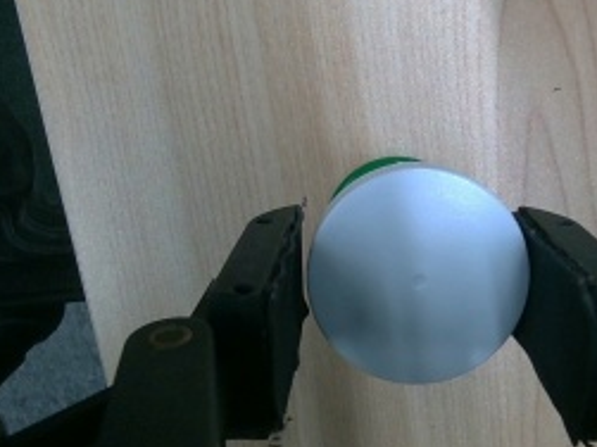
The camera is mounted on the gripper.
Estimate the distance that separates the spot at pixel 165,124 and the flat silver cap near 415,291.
Approx. 8.9 cm
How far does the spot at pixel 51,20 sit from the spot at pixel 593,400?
Approx. 15.2 cm
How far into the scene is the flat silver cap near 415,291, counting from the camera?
Approx. 8.6 cm
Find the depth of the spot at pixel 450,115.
Approx. 13.5 cm
